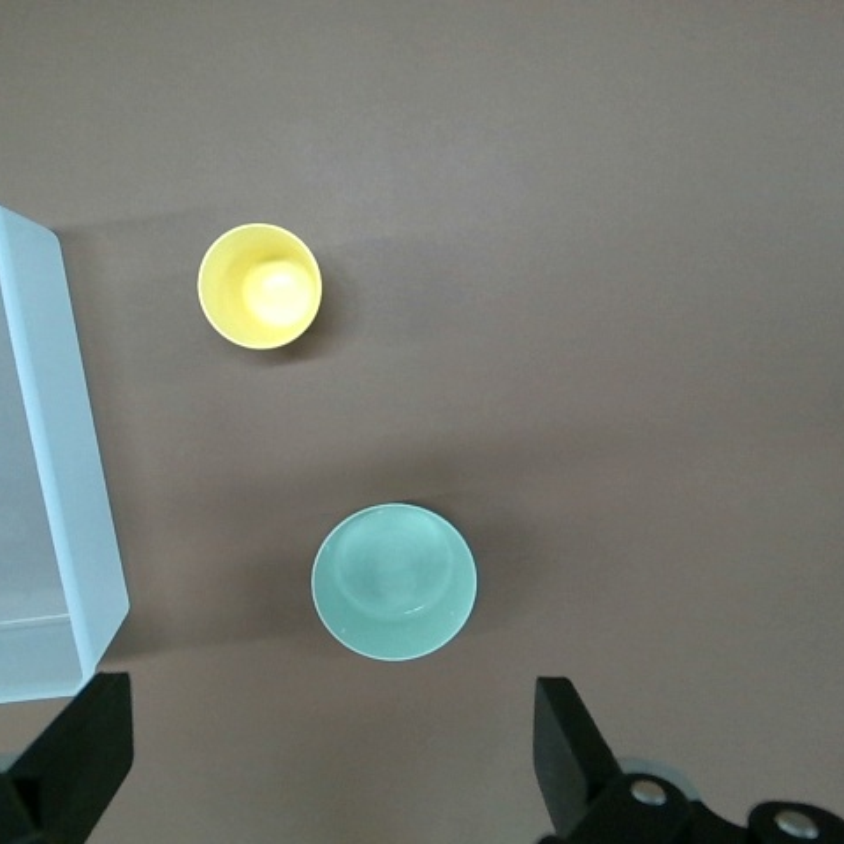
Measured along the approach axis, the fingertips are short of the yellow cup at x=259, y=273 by thirty-five centimetres.
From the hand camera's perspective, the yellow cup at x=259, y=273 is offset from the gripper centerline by fifteen centimetres up.
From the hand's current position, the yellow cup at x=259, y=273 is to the left.
